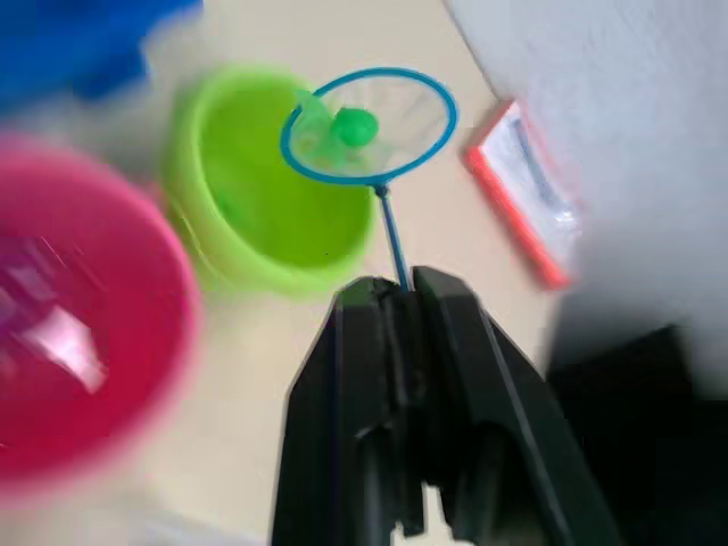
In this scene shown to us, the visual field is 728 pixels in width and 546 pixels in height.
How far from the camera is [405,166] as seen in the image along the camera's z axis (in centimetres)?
19.0

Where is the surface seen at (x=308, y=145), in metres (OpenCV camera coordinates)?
(-0.023, -0.054, 0.193)

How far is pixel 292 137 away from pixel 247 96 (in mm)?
38

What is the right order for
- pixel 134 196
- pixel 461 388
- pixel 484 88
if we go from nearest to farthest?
pixel 461 388, pixel 134 196, pixel 484 88

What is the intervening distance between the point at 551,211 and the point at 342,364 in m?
0.589

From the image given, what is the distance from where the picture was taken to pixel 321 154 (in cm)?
18.9

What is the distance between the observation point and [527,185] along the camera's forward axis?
0.554 m

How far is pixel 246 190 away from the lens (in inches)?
10.15

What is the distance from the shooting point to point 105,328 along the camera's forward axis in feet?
0.669

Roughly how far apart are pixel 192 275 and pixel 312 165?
6.6 centimetres

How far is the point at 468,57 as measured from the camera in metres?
0.555

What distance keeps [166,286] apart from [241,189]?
0.094 m

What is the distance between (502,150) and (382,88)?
14.06 inches

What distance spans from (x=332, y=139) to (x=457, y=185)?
0.983ft

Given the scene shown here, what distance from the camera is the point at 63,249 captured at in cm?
19.6

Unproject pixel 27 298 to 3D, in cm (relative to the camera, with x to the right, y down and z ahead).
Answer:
(-14.6, 1.3, 19.3)

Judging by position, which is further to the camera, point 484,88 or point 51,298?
point 484,88

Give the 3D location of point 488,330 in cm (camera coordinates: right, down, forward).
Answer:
(1.9, 0.9, 6.8)

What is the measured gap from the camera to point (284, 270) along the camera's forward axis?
0.661 ft

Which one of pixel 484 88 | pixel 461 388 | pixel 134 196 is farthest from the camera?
pixel 484 88

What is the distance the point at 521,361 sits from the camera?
2.58 inches

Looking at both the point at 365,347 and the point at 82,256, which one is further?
the point at 82,256

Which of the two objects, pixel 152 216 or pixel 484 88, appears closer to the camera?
pixel 152 216
